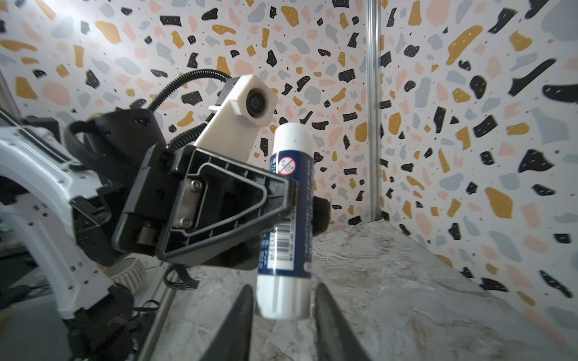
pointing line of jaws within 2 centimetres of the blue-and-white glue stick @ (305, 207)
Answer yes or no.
no
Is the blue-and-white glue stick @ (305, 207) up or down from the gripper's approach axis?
up
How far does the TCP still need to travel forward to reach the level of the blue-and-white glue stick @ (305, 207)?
1.8 centimetres
